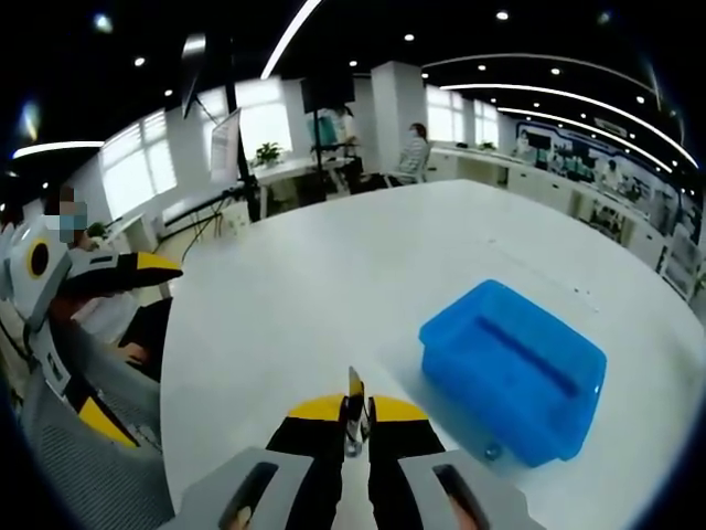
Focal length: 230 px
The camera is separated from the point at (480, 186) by 834 millimetres.
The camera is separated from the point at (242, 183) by 589 millimetres.
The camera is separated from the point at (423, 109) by 3414 millimetres.
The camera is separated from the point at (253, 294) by 330 millimetres.
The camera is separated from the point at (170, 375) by 203 millimetres.
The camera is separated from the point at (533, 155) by 3524 millimetres.
